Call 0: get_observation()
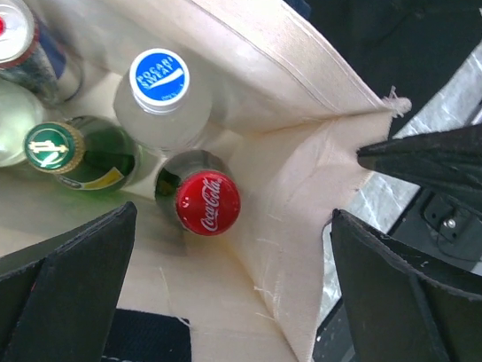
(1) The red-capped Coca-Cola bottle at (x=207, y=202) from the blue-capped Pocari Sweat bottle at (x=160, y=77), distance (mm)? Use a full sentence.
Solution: The direct distance between the red-capped Coca-Cola bottle at (x=207, y=202) and the blue-capped Pocari Sweat bottle at (x=160, y=77) works out to 73 mm.
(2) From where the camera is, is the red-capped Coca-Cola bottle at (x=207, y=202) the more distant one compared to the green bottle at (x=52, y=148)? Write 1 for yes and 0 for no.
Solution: 0
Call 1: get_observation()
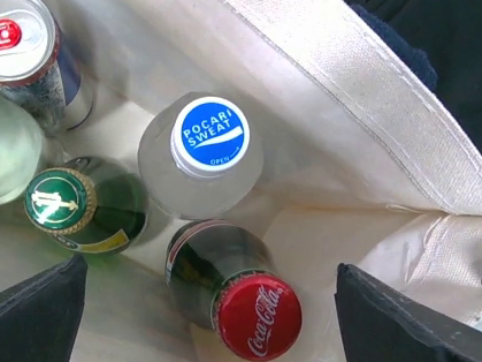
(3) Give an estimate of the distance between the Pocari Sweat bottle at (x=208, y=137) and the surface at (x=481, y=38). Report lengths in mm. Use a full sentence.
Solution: The Pocari Sweat bottle at (x=208, y=137) and the surface at (x=481, y=38) sit about 329 mm from each other.
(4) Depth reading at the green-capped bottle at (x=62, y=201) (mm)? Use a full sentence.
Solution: Relative to the camera, the green-capped bottle at (x=62, y=201) sits at a depth of 182 mm.
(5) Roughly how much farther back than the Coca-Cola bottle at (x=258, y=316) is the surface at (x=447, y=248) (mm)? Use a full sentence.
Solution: The camera's distance to the surface at (x=447, y=248) is greater than its distance to the Coca-Cola bottle at (x=258, y=316) by 30 mm.
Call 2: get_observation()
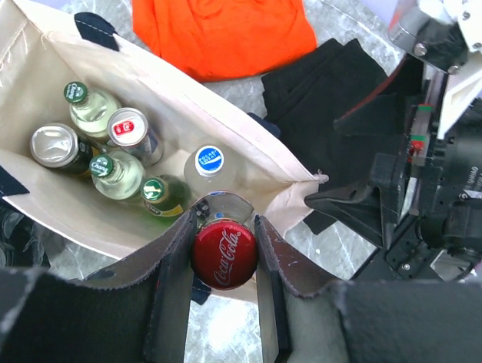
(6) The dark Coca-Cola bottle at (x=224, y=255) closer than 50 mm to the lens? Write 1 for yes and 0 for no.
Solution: 0
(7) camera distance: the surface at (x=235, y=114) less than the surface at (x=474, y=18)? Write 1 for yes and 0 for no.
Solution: 0
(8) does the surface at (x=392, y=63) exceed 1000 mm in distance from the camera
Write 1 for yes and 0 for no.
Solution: 0
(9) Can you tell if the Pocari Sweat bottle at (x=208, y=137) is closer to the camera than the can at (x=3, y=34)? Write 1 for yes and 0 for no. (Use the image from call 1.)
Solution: 1
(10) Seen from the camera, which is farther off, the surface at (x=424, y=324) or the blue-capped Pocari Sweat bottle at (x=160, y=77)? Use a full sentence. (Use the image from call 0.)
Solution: Between the surface at (x=424, y=324) and the blue-capped Pocari Sweat bottle at (x=160, y=77), the more distant from the lens is the blue-capped Pocari Sweat bottle at (x=160, y=77).
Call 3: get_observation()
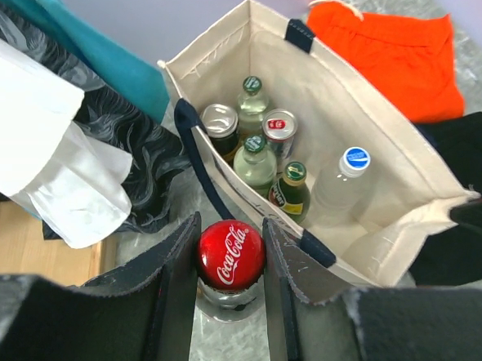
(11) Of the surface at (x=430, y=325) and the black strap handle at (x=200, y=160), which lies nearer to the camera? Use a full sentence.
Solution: Looking at the surface at (x=430, y=325) and the black strap handle at (x=200, y=160), the camera sits closer to the surface at (x=430, y=325).
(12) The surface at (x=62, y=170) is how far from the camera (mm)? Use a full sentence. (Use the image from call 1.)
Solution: Looking through the camera, the surface at (x=62, y=170) is about 186 mm away.
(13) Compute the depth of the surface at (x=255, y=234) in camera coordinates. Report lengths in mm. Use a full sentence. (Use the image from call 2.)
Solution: The distance from the camera to the surface at (x=255, y=234) is 131 mm.
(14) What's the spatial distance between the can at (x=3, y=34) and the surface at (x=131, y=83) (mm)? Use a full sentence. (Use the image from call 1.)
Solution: Going straight from the can at (x=3, y=34) to the surface at (x=131, y=83) covers 114 mm.
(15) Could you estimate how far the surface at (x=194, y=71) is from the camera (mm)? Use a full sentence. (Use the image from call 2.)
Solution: The surface at (x=194, y=71) is at a depth of 516 mm.
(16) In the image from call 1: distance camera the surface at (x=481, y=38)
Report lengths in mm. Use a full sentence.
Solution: The estimated depth of the surface at (x=481, y=38) from the camera is 398 mm.
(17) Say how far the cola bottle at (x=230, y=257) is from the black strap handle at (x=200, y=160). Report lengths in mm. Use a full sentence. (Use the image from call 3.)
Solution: Measured in 3D, the distance from the cola bottle at (x=230, y=257) to the black strap handle at (x=200, y=160) is 302 mm.
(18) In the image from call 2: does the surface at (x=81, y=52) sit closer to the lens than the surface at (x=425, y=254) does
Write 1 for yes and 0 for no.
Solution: 1
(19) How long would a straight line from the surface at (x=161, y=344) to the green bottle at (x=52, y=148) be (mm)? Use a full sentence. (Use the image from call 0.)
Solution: Measured in 3D, the distance from the surface at (x=161, y=344) to the green bottle at (x=52, y=148) is 114 mm.
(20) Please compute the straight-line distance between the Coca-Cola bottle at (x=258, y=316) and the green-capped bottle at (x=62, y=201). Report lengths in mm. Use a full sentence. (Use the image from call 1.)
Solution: As the crow flies, the Coca-Cola bottle at (x=258, y=316) to the green-capped bottle at (x=62, y=201) is 98 mm.
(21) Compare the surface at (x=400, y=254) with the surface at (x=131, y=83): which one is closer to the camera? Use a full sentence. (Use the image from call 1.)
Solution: Of the surface at (x=400, y=254) and the surface at (x=131, y=83), the shallower in depth is the surface at (x=400, y=254).
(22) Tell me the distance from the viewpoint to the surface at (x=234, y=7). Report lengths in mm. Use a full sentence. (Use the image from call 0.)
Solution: Seen from the camera, the surface at (x=234, y=7) lies at a depth of 150 mm.
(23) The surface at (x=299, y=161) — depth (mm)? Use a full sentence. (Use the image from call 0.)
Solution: From the lens, the surface at (x=299, y=161) is about 189 mm away.
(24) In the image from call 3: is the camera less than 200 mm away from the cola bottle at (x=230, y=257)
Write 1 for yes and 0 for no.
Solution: 1
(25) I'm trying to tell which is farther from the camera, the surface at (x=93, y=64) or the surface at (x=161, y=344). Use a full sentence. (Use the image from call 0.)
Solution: Between the surface at (x=161, y=344) and the surface at (x=93, y=64), the one that lies farther from the camera is the surface at (x=93, y=64).
